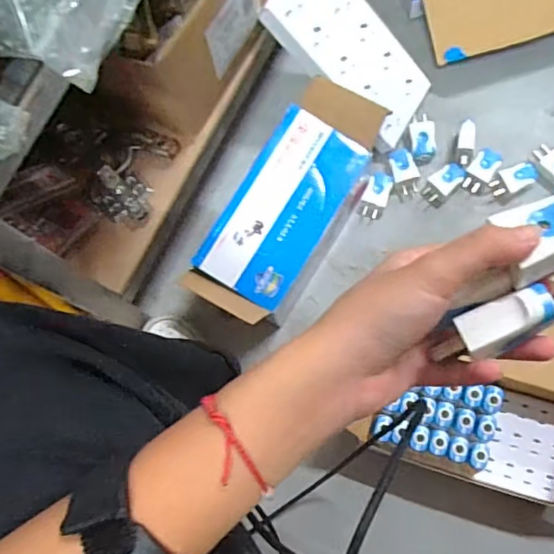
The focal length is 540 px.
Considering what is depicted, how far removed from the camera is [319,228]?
2.016 ft

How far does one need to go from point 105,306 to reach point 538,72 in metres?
0.604

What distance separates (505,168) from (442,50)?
0.163 m

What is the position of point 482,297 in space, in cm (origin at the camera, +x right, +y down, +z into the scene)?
(9.3, 1.0, 23.7)

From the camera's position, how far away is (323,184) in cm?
62.4

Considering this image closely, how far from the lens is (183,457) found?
20.7 centimetres

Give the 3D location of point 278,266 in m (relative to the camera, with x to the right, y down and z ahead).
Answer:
(0.004, -0.008, 0.602)

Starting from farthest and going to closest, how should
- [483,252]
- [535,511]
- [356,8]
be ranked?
[356,8] → [535,511] → [483,252]

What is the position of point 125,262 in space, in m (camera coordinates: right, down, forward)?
(-0.156, -0.011, 0.582)

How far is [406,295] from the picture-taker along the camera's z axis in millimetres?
211

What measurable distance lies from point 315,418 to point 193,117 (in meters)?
0.430

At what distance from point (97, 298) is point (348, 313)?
39.4cm

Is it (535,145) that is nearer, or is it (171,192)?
(171,192)

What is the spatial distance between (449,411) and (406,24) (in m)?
0.511

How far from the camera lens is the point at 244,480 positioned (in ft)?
0.673

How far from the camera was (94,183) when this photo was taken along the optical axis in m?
0.593

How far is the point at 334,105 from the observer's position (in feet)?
2.063

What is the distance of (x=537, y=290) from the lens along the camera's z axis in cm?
22.9

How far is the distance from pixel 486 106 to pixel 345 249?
25.9cm

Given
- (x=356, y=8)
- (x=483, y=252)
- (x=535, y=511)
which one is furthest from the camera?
(x=356, y=8)

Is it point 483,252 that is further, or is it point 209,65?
point 209,65

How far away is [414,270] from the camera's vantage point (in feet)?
0.699

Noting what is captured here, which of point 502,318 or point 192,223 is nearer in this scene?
point 502,318
